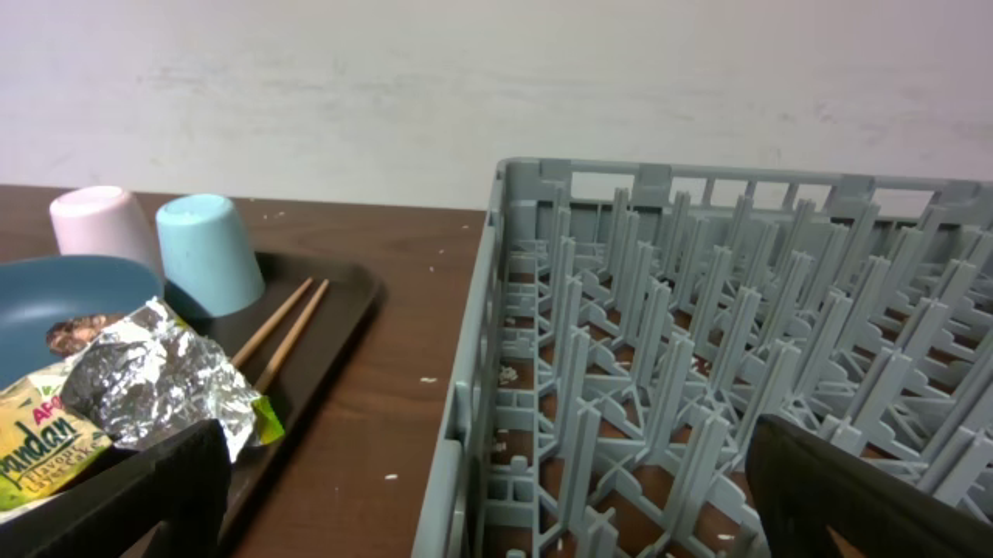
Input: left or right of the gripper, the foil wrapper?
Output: Left.
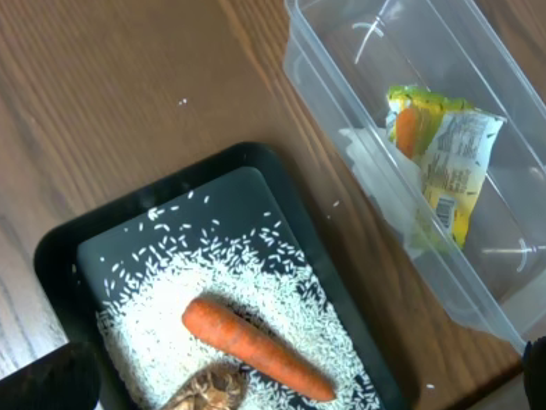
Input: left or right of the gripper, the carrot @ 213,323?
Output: Left.
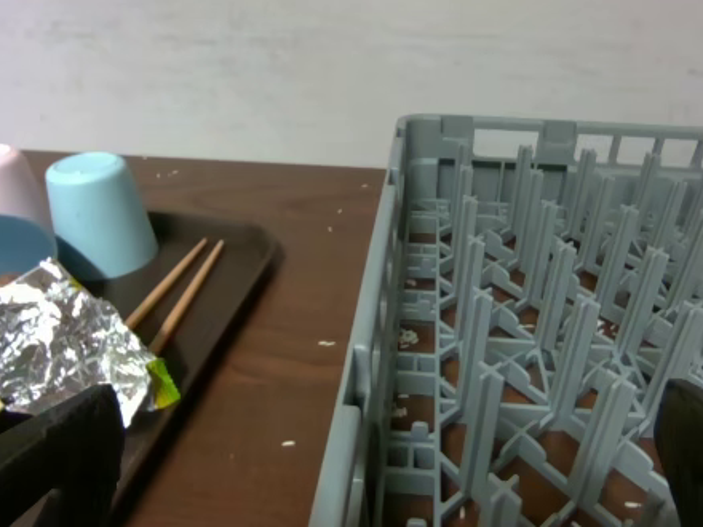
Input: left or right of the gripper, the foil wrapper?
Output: Left.
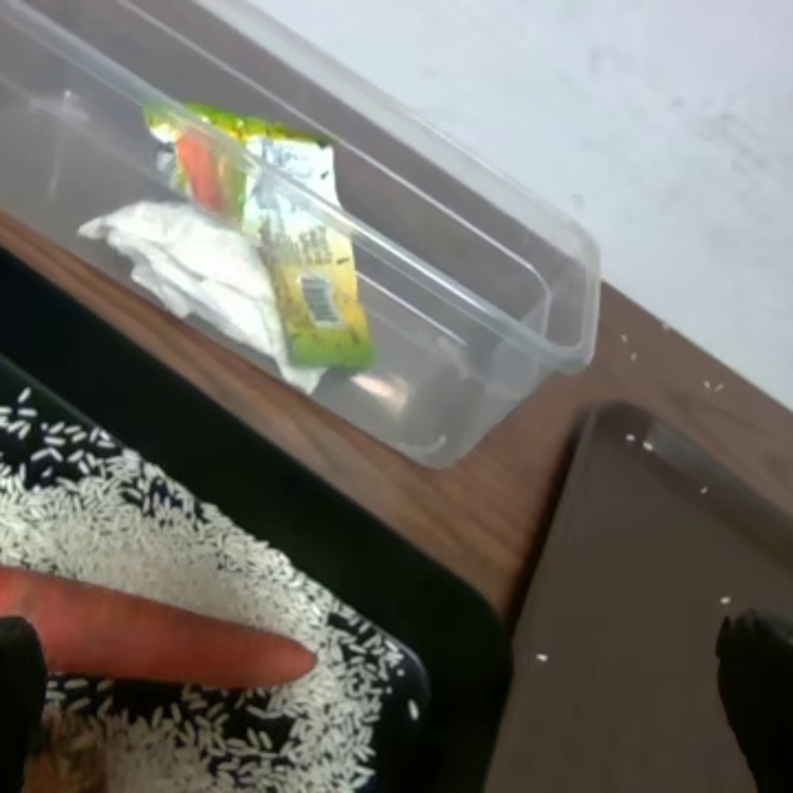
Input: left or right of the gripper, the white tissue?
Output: Left.
